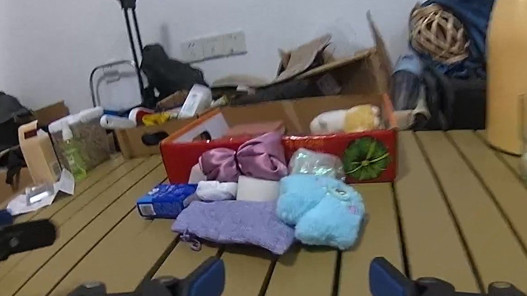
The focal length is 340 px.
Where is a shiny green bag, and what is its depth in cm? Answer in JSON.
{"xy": [314, 165], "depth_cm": 35.6}
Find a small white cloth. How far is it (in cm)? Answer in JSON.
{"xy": [215, 191], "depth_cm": 36.8}
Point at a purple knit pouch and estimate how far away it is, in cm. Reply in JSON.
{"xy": [232, 226], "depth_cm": 31.2}
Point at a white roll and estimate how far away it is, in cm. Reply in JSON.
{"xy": [257, 189], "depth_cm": 36.1}
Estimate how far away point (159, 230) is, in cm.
36.6
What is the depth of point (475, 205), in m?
0.331
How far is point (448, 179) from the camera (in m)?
0.394
